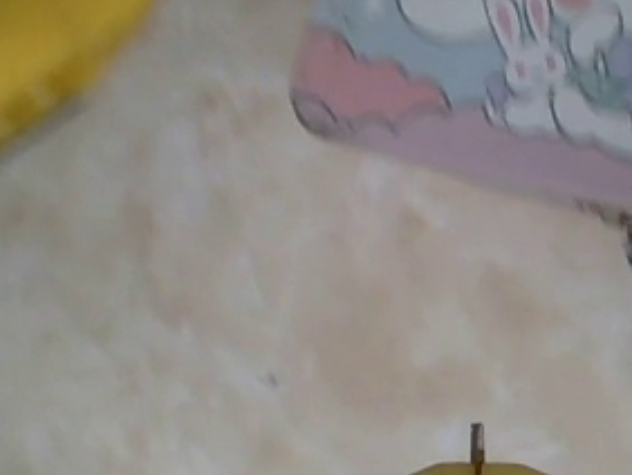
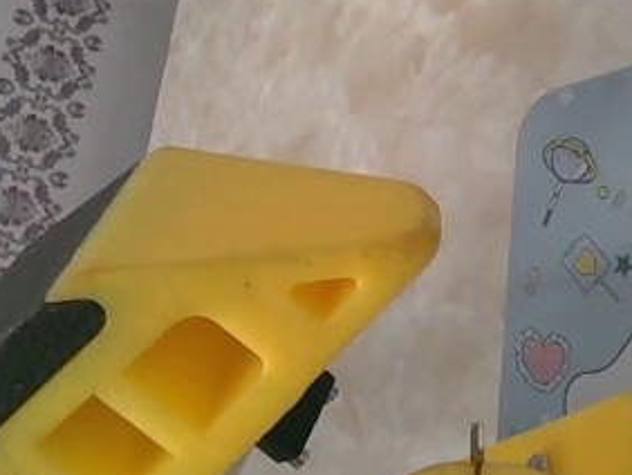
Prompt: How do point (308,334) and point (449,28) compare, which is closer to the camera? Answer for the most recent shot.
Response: That would be point (308,334).

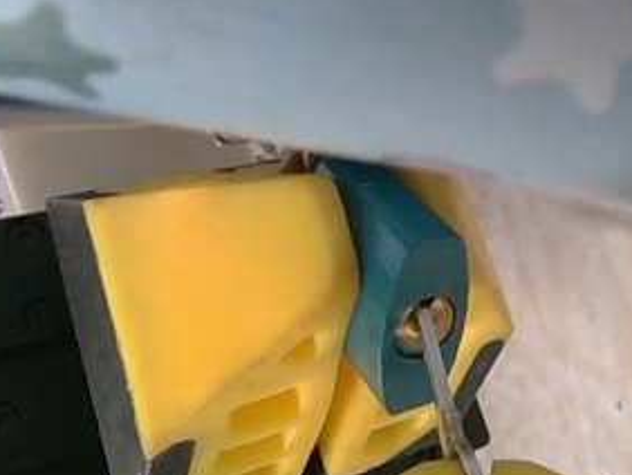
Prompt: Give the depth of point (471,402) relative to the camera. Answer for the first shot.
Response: About 25.3 cm.

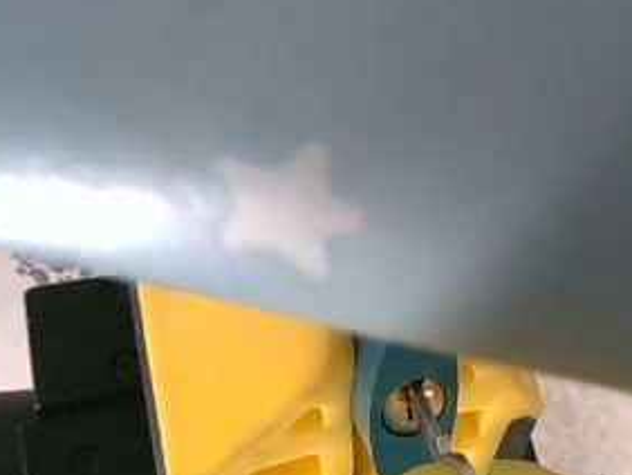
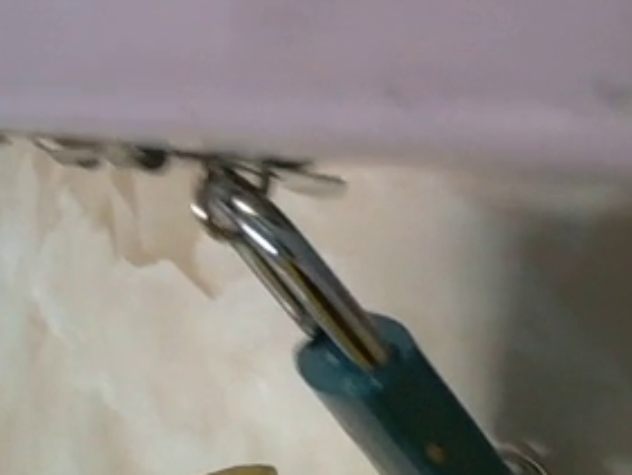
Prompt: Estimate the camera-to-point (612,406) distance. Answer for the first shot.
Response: I'd estimate 22.5 cm.

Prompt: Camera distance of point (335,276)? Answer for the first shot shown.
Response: Roughly 29.1 cm.

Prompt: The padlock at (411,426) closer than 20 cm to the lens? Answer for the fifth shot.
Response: Yep

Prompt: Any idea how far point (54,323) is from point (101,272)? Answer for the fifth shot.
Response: Close to 2.3 cm.

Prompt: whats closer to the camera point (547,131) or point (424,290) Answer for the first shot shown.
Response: Point (547,131) is closest.

